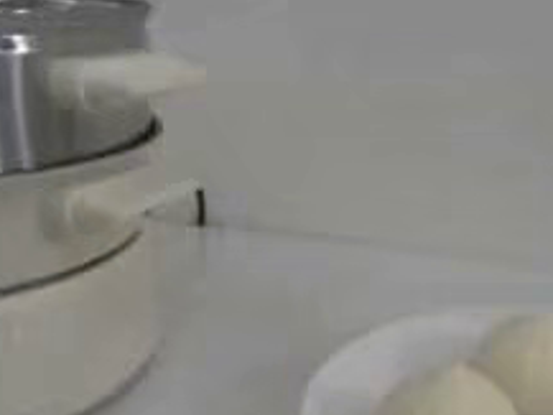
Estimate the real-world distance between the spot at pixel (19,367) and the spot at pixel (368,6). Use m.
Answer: About 0.437m apart.
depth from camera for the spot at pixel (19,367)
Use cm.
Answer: It's roughly 44.2cm from the lens.
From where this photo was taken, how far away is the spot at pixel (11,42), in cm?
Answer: Maybe 40.4cm.
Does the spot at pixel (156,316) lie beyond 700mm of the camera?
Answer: nope
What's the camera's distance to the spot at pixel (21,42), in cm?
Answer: Looks like 40.6cm.
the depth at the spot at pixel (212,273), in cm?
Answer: The spot at pixel (212,273) sits about 70.3cm away.
